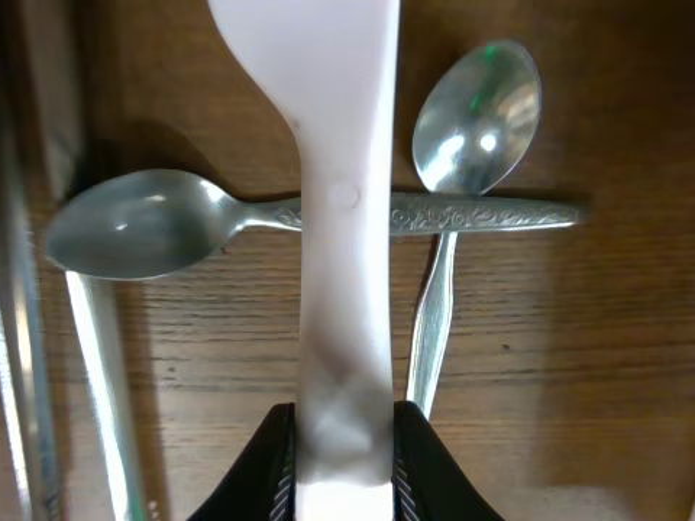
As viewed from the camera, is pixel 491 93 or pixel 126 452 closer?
pixel 491 93

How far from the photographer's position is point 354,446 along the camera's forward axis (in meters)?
0.088

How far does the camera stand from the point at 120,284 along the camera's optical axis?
0.138 metres

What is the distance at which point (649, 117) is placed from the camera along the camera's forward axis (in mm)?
114

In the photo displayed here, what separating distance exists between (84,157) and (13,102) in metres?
0.020

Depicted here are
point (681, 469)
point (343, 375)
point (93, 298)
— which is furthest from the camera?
point (681, 469)

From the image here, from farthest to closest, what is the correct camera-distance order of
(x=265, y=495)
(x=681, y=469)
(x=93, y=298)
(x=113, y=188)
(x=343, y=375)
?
(x=681, y=469)
(x=93, y=298)
(x=113, y=188)
(x=343, y=375)
(x=265, y=495)

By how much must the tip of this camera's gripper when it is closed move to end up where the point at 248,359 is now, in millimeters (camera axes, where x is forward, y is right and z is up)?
(52, -31, 3)

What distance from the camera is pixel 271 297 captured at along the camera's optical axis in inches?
5.43

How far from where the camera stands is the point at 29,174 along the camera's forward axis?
0.124 meters

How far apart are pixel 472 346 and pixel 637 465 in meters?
0.078

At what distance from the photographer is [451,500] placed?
58mm

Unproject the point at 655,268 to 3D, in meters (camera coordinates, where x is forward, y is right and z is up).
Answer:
(0.131, 0.086, -0.002)

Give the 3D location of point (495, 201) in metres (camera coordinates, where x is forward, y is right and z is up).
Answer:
(0.124, 0.039, 0.015)

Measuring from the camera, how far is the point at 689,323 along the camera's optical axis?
0.450ft

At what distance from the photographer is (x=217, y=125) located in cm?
11.8

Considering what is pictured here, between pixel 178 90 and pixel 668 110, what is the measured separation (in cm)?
12.0

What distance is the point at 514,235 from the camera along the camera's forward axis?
12.8 cm

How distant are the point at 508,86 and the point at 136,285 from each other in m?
0.113

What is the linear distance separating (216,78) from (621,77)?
97mm

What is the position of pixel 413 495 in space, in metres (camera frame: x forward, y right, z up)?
(0.066, 0.009, -0.033)

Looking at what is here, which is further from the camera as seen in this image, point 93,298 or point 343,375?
point 93,298

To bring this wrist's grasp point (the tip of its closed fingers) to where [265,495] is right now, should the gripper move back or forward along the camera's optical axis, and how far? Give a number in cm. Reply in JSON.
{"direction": "back", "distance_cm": 3.3}

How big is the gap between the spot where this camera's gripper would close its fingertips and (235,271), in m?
0.059

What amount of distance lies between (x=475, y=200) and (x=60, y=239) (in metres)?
0.106

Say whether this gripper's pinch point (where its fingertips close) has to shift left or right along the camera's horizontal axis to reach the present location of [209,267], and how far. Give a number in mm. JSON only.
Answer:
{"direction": "left", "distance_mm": 39}

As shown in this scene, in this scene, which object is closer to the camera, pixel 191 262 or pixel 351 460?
pixel 351 460
